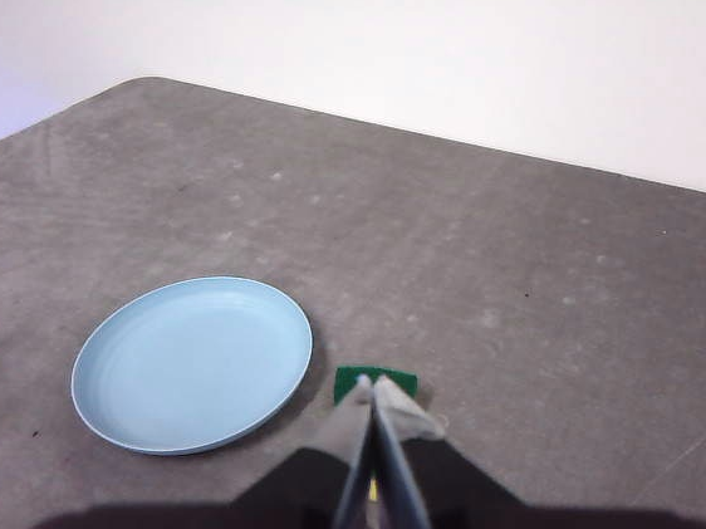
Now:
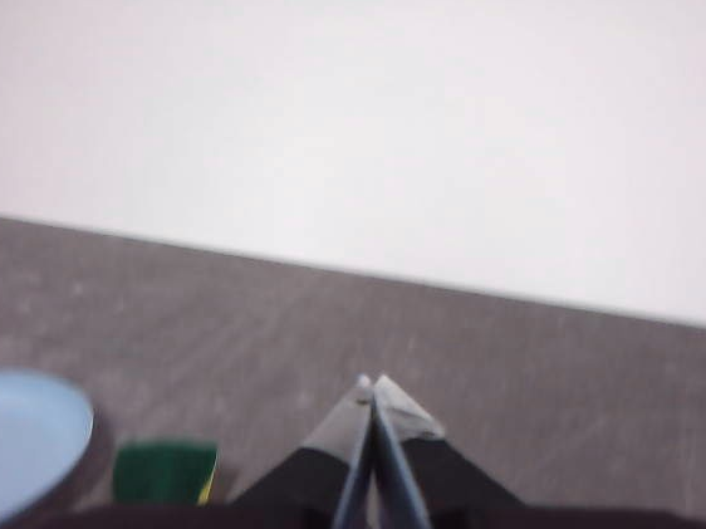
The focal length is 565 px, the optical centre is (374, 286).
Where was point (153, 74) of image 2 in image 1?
out of view
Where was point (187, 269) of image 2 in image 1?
[370, 153]
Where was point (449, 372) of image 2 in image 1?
[640, 297]
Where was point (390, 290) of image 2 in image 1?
[578, 185]
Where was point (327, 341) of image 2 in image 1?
[511, 249]
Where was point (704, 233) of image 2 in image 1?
out of view
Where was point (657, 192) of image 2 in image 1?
out of view
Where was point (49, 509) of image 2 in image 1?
[286, 410]
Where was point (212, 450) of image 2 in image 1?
[415, 381]
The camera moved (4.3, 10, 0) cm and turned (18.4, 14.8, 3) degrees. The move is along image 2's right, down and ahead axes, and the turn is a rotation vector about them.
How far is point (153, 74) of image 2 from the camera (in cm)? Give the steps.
Same point in image 1: out of view, so can't triangulate
Depth by eye ≈ 79.4 cm
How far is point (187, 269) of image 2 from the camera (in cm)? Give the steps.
Same point in image 1: (370, 153)
Lens distortion: small
Corrected for the turn = (370, 153) rotated by (-18.4, -14.8, -3) degrees = (219, 341)
Disparity in y = 341 − 269 = 72 px
Pixels from centre = 341 − 286 = 55 px
Depth = (focal length × move down − pixels from centre × move ahead) ÷ disparity = (565 × 10 − 55 × 0) ÷ 72 = (5650 − 0) ÷ 72 = 5650 ÷ 72 = 78.5 cm
